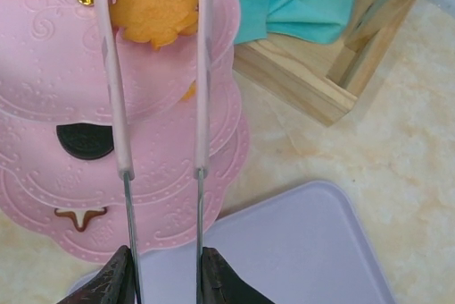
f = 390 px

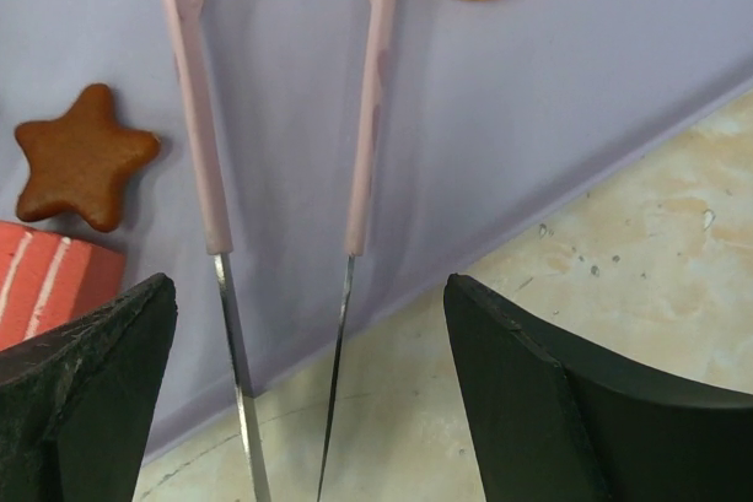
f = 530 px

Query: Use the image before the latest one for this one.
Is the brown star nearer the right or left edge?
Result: Left
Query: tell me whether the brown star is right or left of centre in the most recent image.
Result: Left
